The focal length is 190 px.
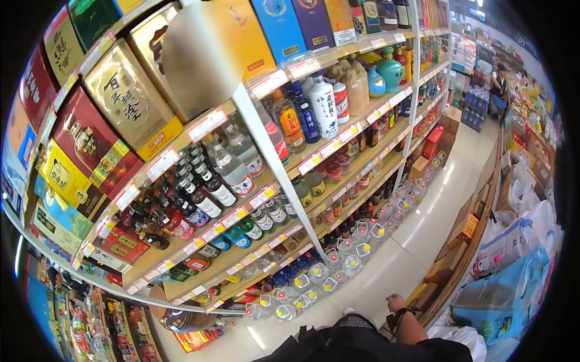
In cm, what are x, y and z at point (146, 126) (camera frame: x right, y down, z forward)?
(-27.7, -11.4, 28.0)

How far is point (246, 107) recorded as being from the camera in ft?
1.221

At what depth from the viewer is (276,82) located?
37.8cm

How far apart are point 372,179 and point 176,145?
109.1 centimetres

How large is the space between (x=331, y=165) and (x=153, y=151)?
0.691m

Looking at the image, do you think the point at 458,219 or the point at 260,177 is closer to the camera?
the point at 260,177

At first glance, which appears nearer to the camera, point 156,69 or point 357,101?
point 156,69

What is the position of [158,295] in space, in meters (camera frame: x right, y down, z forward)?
(-0.835, 0.733, 0.834)

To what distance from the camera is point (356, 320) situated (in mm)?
436

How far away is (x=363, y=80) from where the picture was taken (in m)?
0.573

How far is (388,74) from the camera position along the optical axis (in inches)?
24.16

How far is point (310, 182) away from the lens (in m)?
0.749

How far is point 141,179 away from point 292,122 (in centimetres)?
44.0

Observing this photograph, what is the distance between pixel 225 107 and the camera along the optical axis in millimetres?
359

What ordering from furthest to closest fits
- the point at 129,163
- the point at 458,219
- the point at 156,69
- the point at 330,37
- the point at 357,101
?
the point at 458,219, the point at 357,101, the point at 330,37, the point at 129,163, the point at 156,69

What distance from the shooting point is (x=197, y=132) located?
13.76 inches

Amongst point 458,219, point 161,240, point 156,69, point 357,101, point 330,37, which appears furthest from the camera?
point 458,219

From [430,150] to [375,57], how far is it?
3.730 ft

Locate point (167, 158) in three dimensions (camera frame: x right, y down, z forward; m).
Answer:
(-0.257, -0.054, 0.342)

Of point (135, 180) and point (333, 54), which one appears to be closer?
point (135, 180)

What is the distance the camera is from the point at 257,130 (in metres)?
0.423

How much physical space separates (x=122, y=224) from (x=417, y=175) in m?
2.037

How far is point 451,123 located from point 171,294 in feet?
8.305
